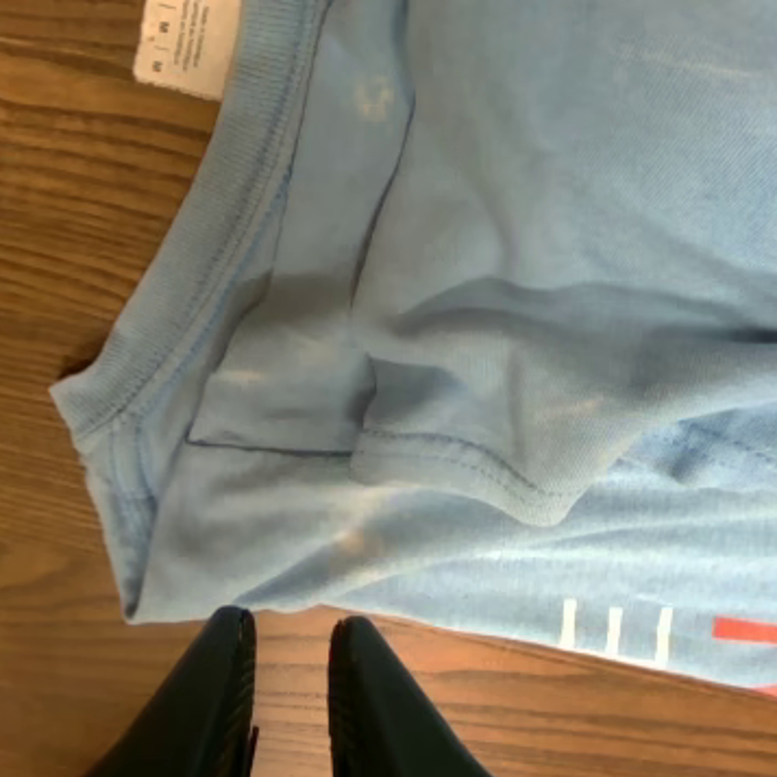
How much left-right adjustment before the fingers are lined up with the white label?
Left: 0.024 m.
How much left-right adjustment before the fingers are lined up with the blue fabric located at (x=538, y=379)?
Right: 0.061 m.
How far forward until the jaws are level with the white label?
About 0.116 m.
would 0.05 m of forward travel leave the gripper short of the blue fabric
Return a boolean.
True
